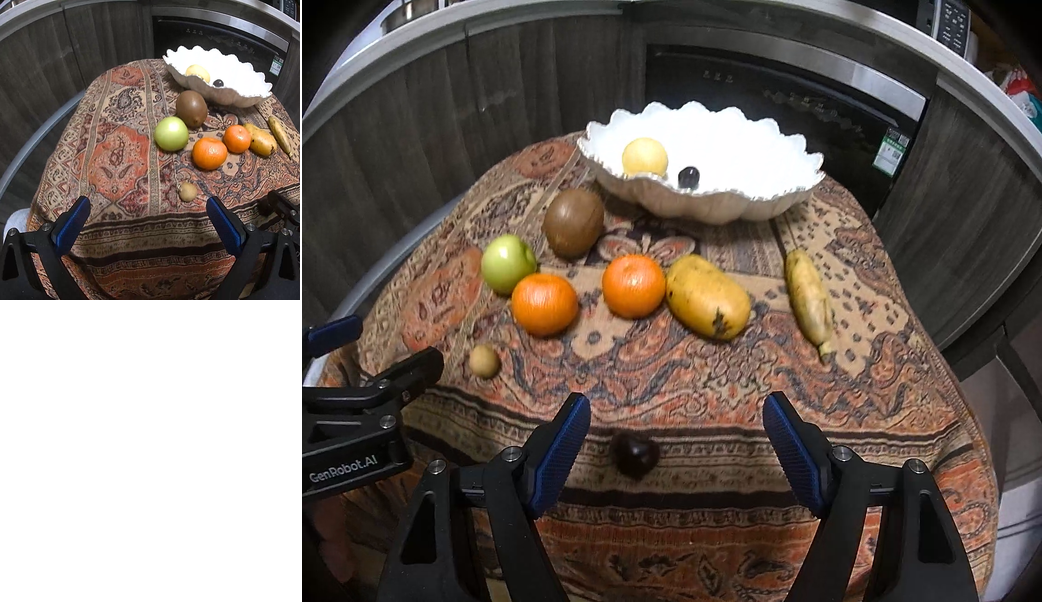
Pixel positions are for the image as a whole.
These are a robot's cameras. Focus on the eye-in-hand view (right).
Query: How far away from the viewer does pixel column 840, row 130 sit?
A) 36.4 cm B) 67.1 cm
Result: A)
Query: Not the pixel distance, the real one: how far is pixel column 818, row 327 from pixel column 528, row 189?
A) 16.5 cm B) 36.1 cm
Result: B)
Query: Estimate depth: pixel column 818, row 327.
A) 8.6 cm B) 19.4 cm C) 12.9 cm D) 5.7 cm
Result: B)
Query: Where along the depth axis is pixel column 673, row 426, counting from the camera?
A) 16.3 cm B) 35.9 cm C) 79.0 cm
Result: A)
